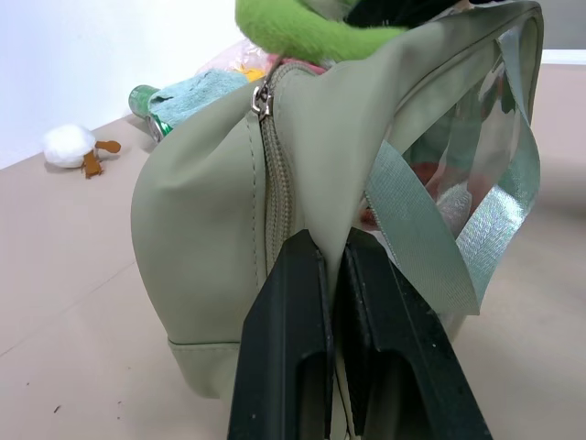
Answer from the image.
Which of these is closer to the viewer: the zipper slider near (263,99) or the spot at pixel (237,69)?
Answer:
It looks like the zipper slider near (263,99) is nearer.
Camera-to-spot at pixel (539,324) range? Round it.
Answer:
It's roughly 21 cm from the lens.
Tell me the distance from the camera to the spot at pixel (211,114). Round it.
Answer:
The depth is 11 cm.
how far away is the spot at pixel (72,332) from the camera in this shot
Round it.
Answer:
Depth: 25 cm.
Compared to the spot at pixel (195,142), how much farther from the lens is the spot at pixel (118,357)? Round it.
Answer:
12 cm behind.
What's the distance from my viewpoint to the spot at pixel (401,68)? Round it.
Answer:
It's roughly 11 cm from the lens.
